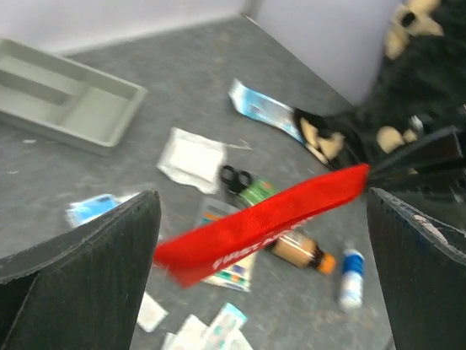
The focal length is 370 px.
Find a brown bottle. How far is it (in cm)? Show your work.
Position in the image: (293, 248)
Opposite edges: (296, 266), (310, 239)
Size in pixels = sqrt((310 - 296)^2 + (266 - 239)^2) = 30 px
Physical size: about 4.3 cm
Distance = focal length * physical size / size in pixels = 370 * 4.3 / 30 = 53.0 cm
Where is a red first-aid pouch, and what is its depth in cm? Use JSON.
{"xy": [204, 250], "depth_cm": 26.1}
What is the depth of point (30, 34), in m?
0.599
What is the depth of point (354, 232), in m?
0.630
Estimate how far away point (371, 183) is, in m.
0.316
